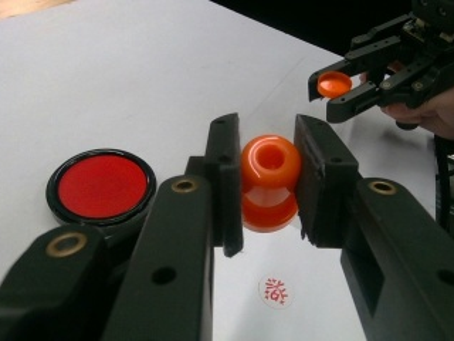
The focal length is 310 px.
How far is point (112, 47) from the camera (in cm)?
34.9
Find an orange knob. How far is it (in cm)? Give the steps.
Position in the image: (271, 162)
Edges: (270, 135), (270, 230)
Size in the image = 230 - 135 = 95 px
True size ≈ 3.1 cm
Depth = focal length * true size / size in the image = 310 * 3.1 / 95 = 10.1 cm
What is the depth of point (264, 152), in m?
0.098
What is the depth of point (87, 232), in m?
0.060
